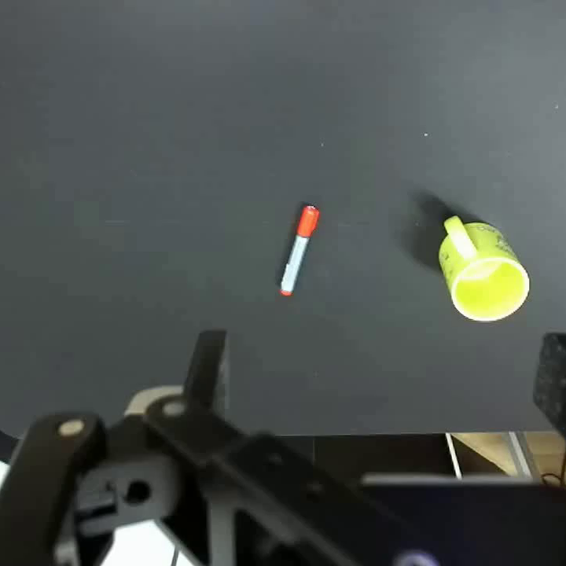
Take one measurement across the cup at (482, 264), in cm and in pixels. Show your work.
True size ≈ 12.0 cm
Edges: (469, 223), (499, 318)
Size in pixels = √((499 − 469)² + (318 − 223)²) = 100 px
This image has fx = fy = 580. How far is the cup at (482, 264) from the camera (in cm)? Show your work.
Distance = focal length × true size ÷ size in pixels = 580 × 12.0 ÷ 100 = 69.6 cm
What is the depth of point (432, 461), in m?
1.611
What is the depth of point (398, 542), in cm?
7.3
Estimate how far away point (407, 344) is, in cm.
84.1
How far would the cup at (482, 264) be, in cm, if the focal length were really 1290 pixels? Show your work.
Distance = focal length × true size ÷ size in pixels = 1290 × 12.0 ÷ 100 = 154.8 cm
